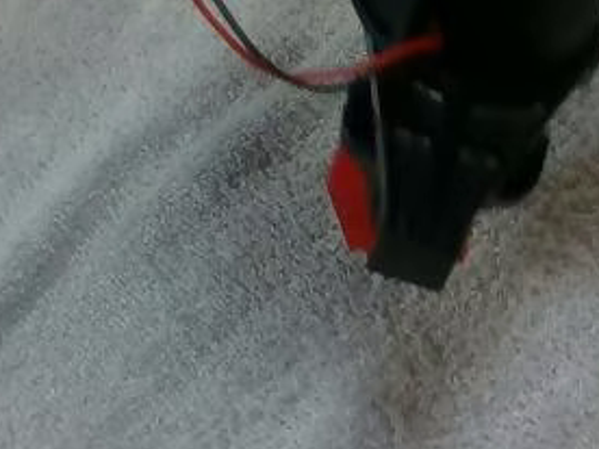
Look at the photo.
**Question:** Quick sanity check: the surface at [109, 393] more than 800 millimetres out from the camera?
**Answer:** no

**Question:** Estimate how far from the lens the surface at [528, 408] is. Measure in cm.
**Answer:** 41.7 centimetres

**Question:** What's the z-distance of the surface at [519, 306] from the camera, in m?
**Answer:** 0.437 metres

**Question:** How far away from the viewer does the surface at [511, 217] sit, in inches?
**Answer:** 17.9 inches

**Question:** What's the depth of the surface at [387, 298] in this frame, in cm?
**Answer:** 45.1 centimetres

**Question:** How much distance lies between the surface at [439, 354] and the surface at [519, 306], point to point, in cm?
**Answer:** 3.1 centimetres

